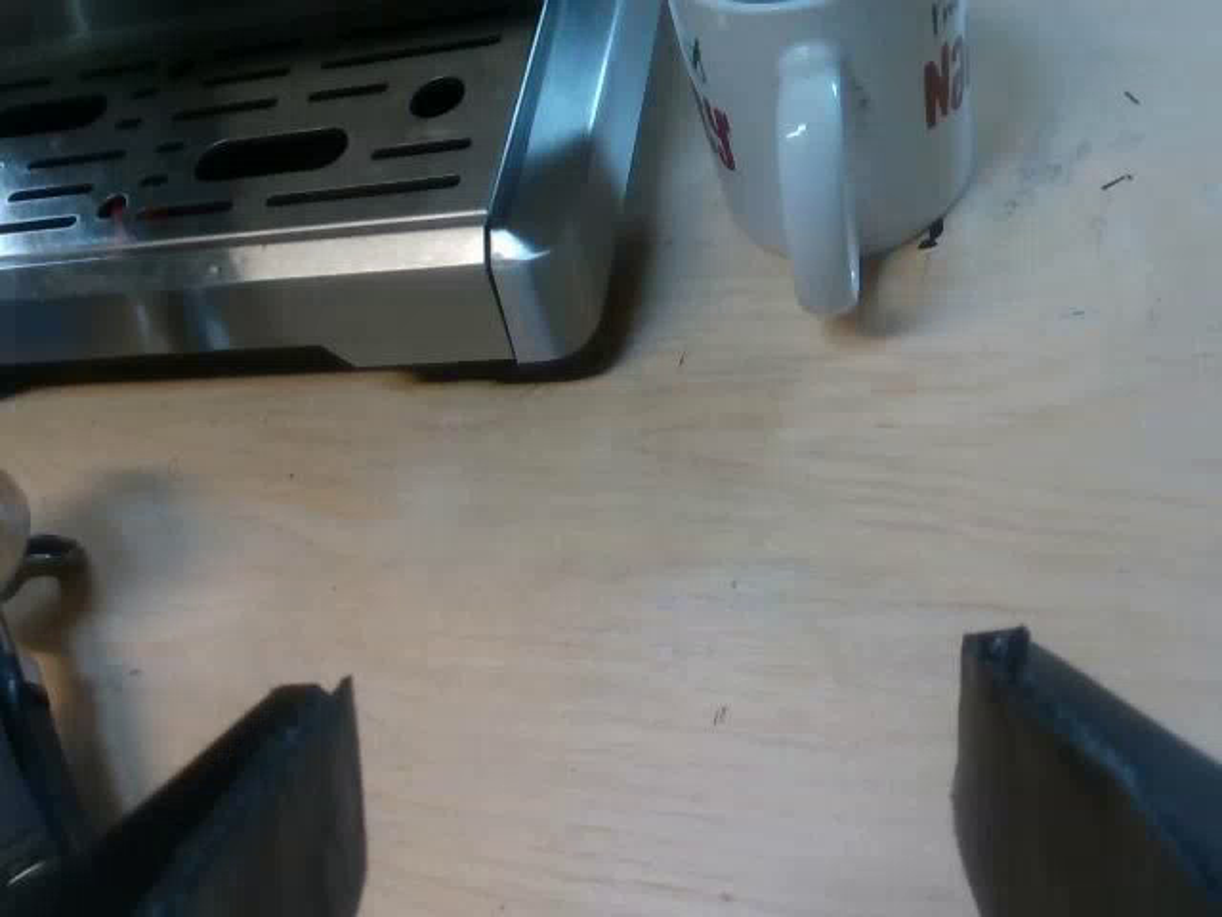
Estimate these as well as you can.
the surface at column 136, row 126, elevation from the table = 57 mm
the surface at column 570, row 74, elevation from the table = 55 mm
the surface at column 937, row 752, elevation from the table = 0 mm
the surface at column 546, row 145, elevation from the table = 54 mm
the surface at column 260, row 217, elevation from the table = 57 mm
